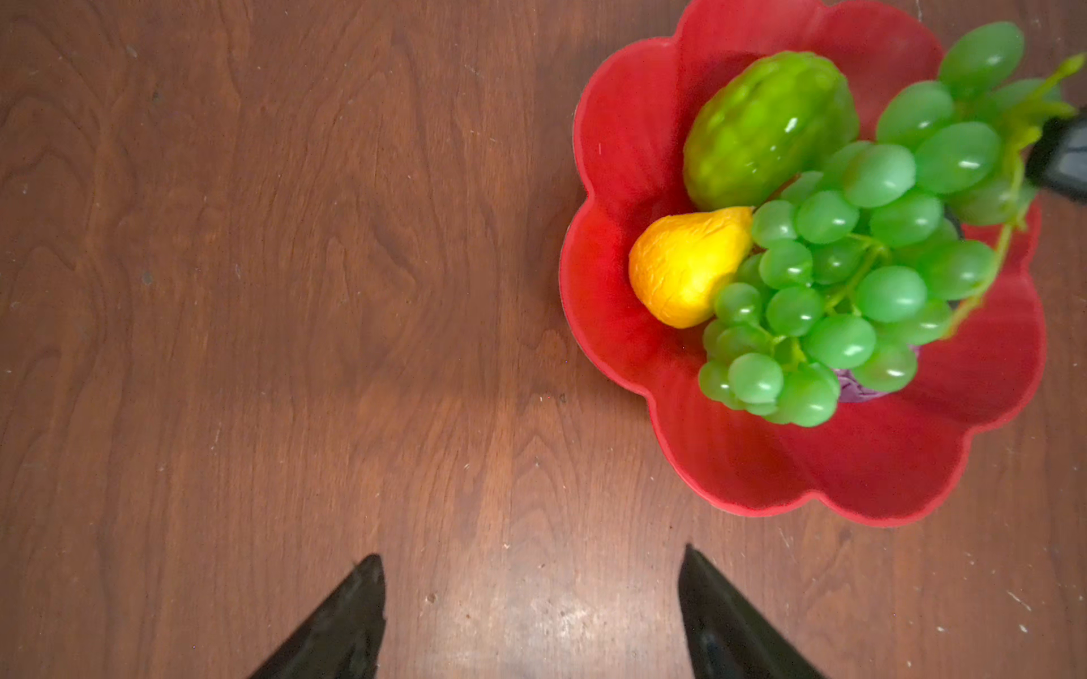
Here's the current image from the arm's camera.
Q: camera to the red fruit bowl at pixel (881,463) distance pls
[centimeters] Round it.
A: The camera is 18 centimeters from the red fruit bowl at pixel (881,463).
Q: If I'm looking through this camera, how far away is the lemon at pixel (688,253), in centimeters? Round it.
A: 17 centimeters.
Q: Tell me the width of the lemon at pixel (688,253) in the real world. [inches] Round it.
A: About 2 inches, judging by the image.
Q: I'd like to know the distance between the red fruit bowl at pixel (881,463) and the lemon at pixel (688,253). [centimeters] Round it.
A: Just about 14 centimeters.
